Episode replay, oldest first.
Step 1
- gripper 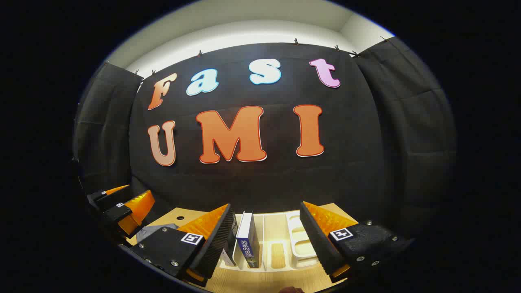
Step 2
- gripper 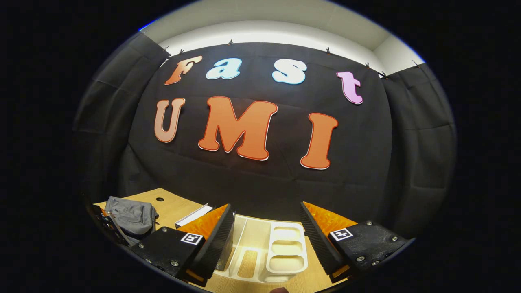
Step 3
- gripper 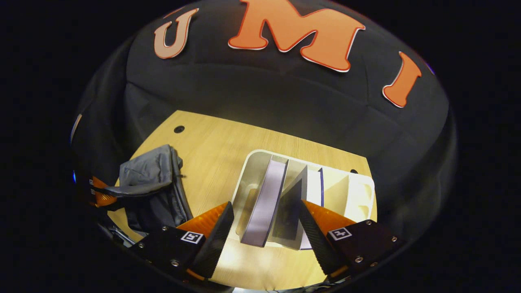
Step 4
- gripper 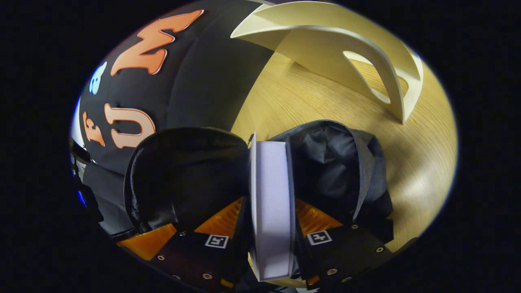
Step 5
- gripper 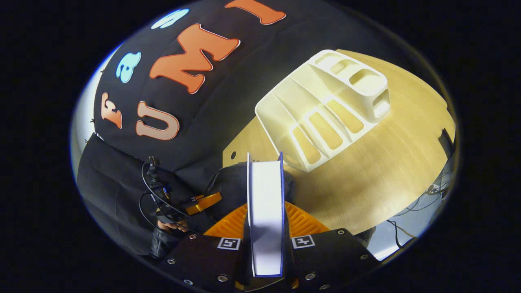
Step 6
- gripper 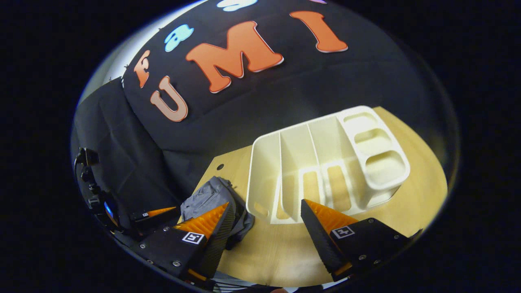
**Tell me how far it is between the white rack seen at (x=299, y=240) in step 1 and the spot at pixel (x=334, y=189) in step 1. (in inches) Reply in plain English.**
Around 19.5 inches.

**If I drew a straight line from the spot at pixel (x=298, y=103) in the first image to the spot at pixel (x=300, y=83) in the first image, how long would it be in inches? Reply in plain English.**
Approximately 5.9 inches.

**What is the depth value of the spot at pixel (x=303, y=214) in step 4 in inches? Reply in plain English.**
About 4.0 inches.

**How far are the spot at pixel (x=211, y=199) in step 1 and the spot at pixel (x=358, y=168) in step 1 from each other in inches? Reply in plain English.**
About 36.3 inches apart.

